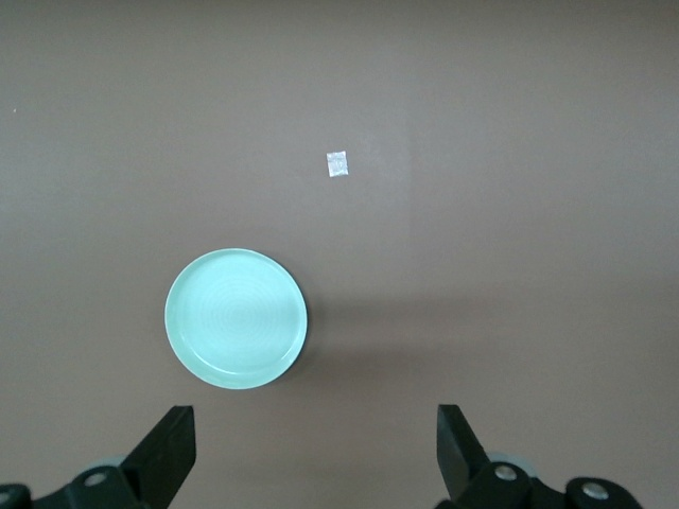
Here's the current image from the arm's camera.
Operator: Estimate the camera's range to the surface at <348, 437>. No need to be exact.
Robot: Maybe 56 centimeters.
Operator: What's the depth to the surface at <215, 371>? No need to be exact.
Robot: Close to 54 centimeters.
Operator: How far from the camera would you say the surface at <29, 35> is? No need to be exact.
Robot: Roughly 51 centimeters.
